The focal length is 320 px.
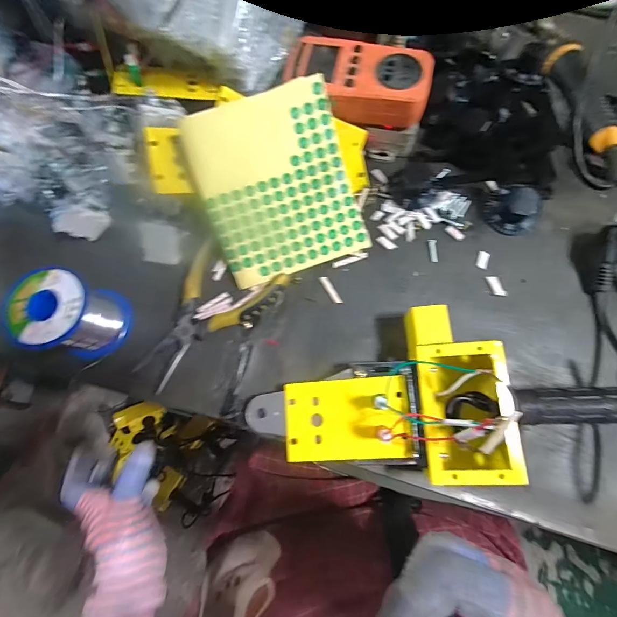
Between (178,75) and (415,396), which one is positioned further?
(178,75)

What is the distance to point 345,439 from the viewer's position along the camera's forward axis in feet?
0.82

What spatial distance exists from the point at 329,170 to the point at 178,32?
0.17 metres

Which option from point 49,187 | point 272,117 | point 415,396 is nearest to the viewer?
point 415,396

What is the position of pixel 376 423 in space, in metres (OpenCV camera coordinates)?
(0.052, 0.088, 0.249)

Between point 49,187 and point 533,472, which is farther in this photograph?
point 49,187

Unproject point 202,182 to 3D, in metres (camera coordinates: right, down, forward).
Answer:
(-0.095, -0.113, 0.290)

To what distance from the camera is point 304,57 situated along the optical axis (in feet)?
0.99

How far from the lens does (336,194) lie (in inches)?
11.98

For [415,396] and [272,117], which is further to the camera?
[272,117]

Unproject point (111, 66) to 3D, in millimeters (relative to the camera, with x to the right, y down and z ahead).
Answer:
(-193, -237, 317)

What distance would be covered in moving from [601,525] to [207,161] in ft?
1.41

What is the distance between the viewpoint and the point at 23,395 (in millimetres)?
1063

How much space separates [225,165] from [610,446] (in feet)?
1.30

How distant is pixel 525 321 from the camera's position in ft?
0.96

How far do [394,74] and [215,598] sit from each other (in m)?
0.53

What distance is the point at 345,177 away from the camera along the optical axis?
0.30m

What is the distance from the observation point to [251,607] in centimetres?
29.6

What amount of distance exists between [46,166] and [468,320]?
0.42 m

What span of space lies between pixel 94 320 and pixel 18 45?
0.34 metres

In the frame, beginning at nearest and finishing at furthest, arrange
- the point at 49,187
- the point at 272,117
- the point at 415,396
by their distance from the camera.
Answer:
1. the point at 415,396
2. the point at 272,117
3. the point at 49,187

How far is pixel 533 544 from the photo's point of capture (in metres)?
0.89

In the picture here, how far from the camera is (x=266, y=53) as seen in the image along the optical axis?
33.7 cm
